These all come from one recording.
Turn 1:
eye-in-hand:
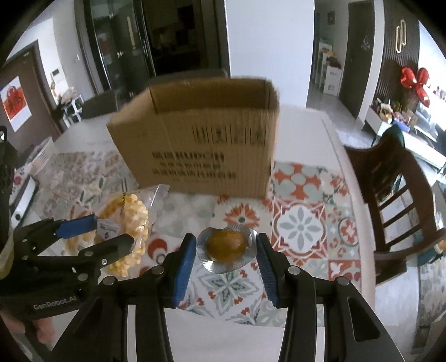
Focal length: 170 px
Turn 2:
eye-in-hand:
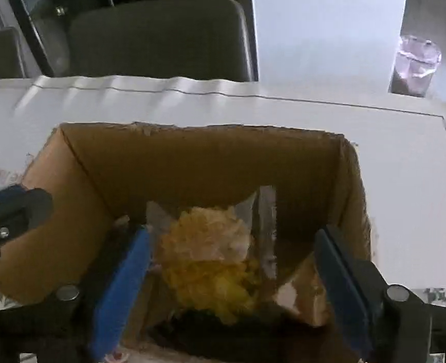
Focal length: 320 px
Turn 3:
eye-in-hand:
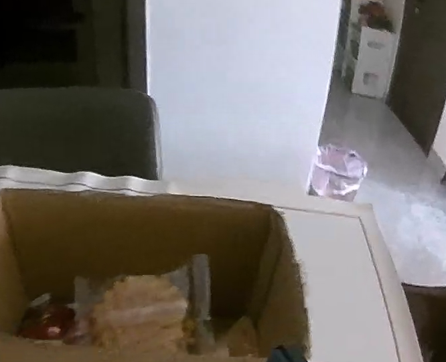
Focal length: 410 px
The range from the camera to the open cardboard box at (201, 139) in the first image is 19.2 cm.
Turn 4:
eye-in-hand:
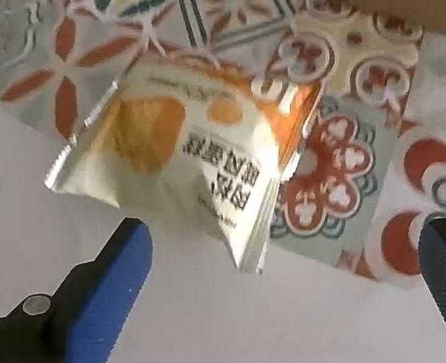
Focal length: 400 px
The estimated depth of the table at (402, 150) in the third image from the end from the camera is 35.6 cm.
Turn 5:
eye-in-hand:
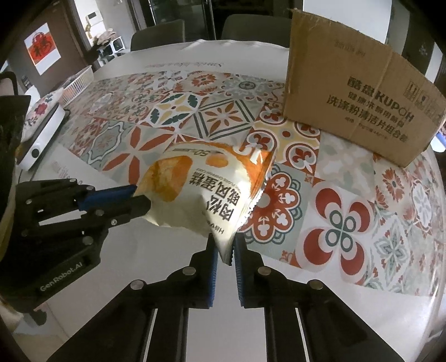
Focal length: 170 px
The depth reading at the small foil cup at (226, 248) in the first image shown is 11.3 cm.
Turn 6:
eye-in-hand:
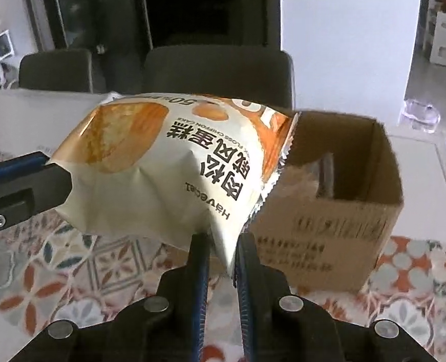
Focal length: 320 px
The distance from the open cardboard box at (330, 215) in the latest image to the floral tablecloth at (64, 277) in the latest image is 34.3 cm.
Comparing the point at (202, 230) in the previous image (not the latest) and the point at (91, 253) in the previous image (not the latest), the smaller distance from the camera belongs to the point at (91, 253) in the previous image (not the latest).
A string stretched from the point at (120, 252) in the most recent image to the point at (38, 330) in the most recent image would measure 15.8 cm.
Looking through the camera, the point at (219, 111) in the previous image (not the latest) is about 23.0 cm away.
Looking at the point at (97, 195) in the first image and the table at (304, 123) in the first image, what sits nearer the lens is the point at (97, 195) in the first image.
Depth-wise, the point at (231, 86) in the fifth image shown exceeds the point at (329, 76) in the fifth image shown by 13.7 cm.
